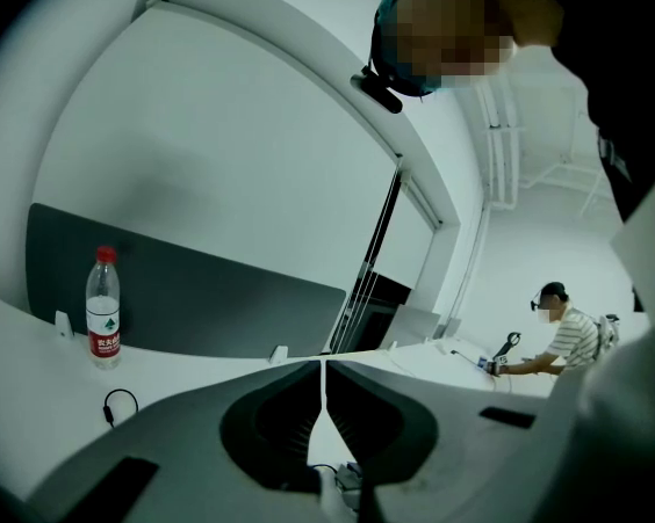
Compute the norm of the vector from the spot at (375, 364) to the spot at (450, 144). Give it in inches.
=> 56.0
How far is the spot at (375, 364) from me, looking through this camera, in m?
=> 0.576
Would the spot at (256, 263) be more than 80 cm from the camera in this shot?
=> no
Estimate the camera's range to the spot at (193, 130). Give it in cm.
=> 32.8
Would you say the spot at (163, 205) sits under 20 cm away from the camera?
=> no
